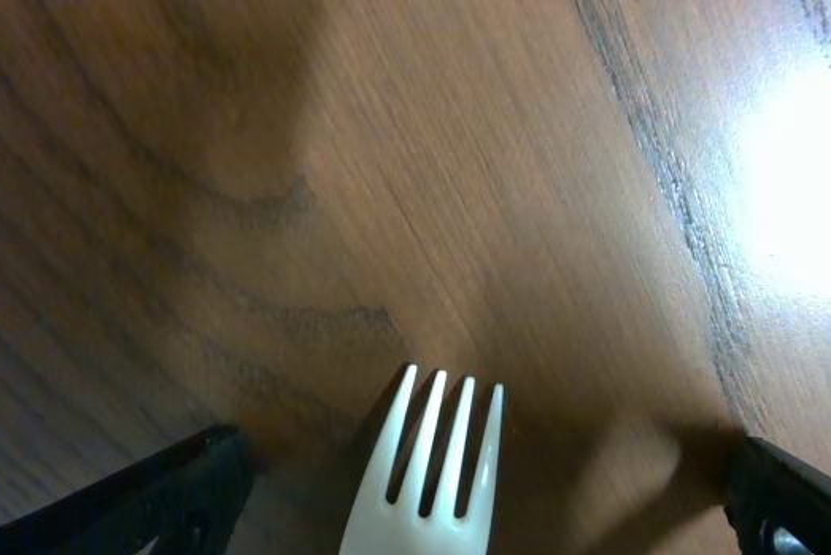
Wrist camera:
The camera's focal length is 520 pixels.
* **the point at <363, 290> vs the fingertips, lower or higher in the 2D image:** Higher.
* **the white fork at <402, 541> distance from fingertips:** 0.019m.
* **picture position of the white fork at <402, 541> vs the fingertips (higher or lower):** Lower.
